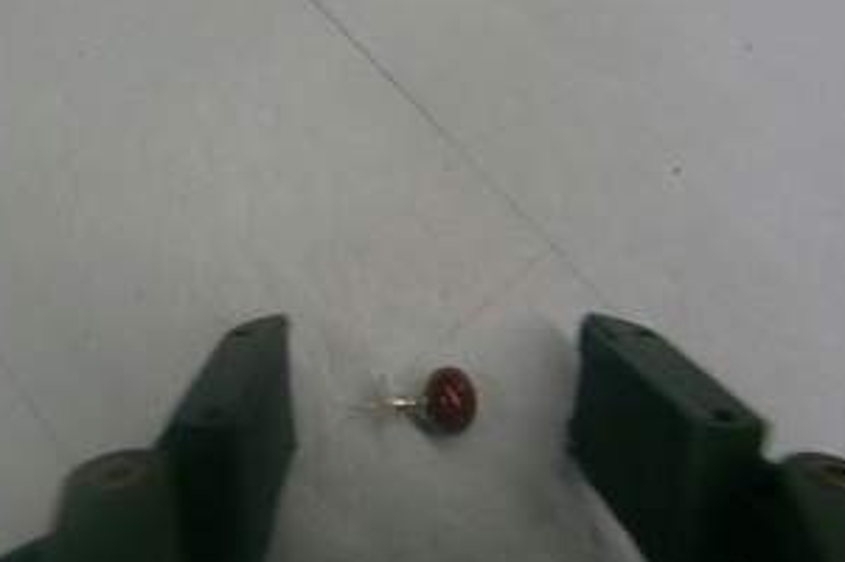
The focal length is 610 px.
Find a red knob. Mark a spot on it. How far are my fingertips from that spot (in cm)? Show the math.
Where the fingertips would meet: pixel (428, 375), depth ~ 11.2 cm
Red knob: pixel (450, 391), depth ~ 10.0 cm
Forward = object depth - fingertip depth = 10.0 - 11.2 = -1.2 cm
Right of the fingertips ~ 0.3 cm
Down from the fingertips ~ 0.2 cm
Total distance = sqrt(forward**2 + right**2 + down**2) = sqrt((-1.2)**2 + 0.3**2 + 0.2**2) = 1.3 cm
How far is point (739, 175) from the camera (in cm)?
11.8
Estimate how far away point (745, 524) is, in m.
0.068
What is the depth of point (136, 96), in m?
0.122
